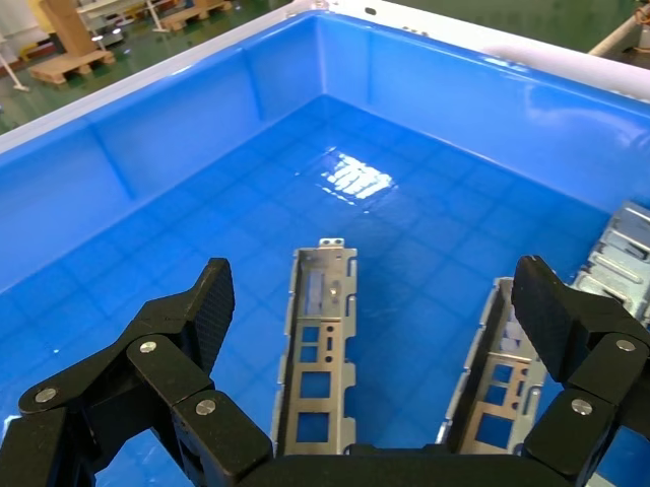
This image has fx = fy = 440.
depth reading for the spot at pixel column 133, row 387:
4.1 inches
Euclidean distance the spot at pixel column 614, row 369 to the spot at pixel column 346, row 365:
5.0 inches
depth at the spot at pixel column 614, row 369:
3.6 inches
